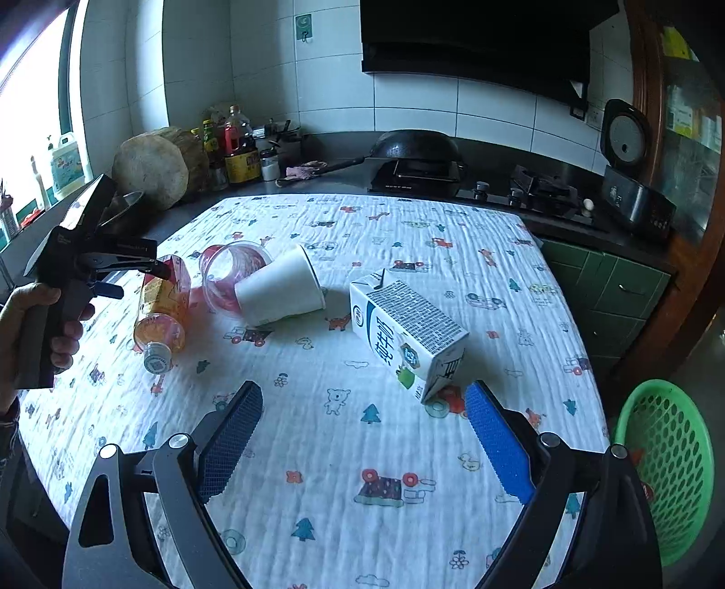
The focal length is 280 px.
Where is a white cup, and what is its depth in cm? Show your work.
Position in the image: (283, 289)
Endpoints: (270, 262), (285, 316)
Size in pixels = sqrt((285 - 270)^2 + (316 - 262)^2) = 56 px
True size ≈ 5.9 cm
Depth = focal length * true size / size in pixels = 280 * 5.9 / 56 = 29.5 cm
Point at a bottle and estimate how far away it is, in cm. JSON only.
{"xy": [159, 334], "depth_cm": 23.6}
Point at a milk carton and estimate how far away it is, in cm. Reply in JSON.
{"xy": [413, 338], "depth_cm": 19.9}
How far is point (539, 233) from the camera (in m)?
0.601
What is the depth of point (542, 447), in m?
0.065
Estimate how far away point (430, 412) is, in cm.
22.1
